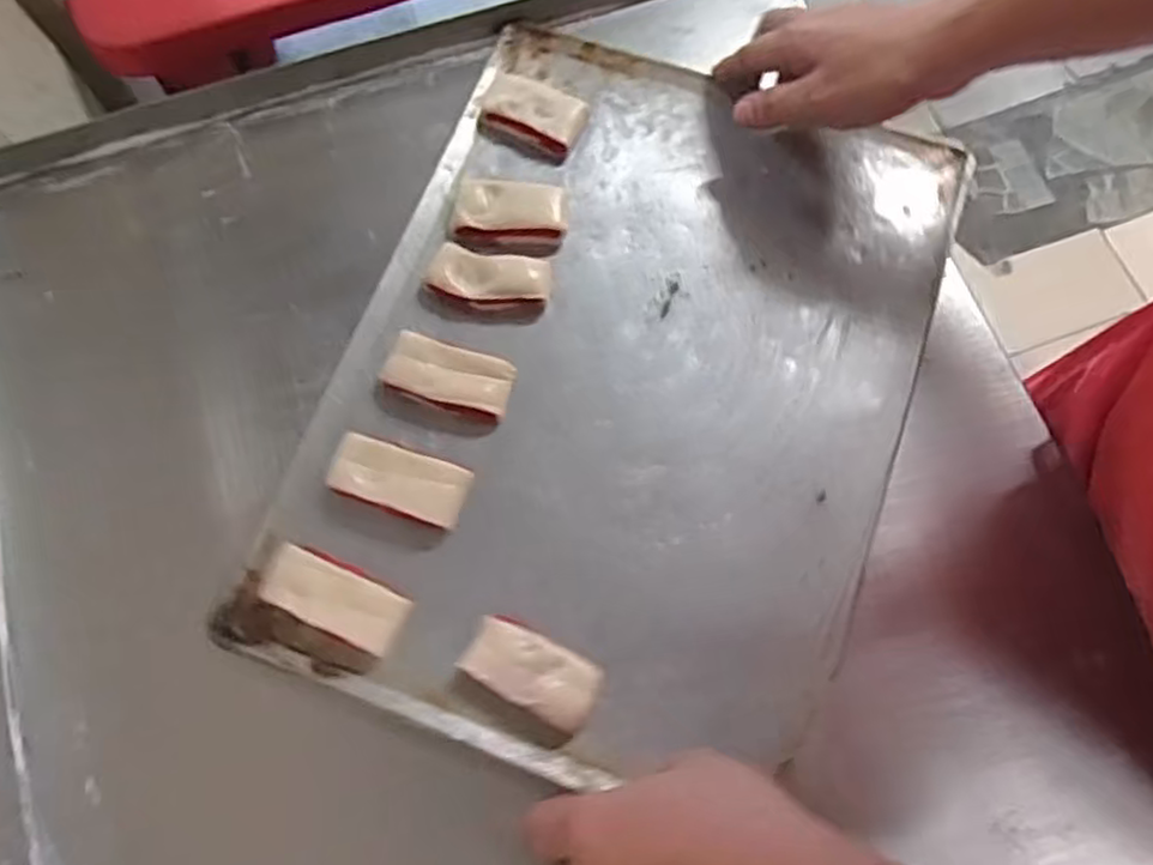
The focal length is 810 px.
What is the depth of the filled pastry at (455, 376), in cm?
48.4
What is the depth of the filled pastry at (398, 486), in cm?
46.4
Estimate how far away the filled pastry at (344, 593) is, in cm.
44.4
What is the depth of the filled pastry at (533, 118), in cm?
54.3
